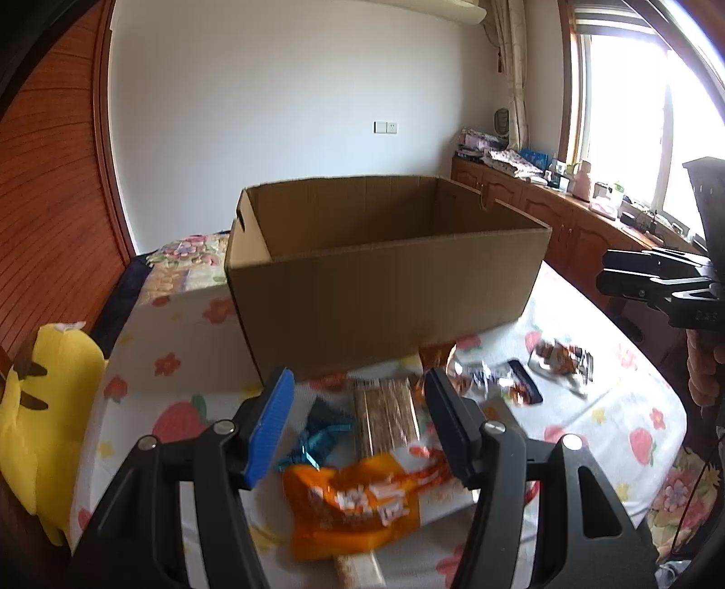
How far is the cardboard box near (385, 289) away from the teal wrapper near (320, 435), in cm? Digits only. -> 11.3
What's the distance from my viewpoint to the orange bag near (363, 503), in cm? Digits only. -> 13.2
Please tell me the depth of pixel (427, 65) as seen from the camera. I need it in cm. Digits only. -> 143.7
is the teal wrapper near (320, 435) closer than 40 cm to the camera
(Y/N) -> Y
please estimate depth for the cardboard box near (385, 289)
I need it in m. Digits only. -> 0.200
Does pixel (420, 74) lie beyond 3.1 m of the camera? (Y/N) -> N
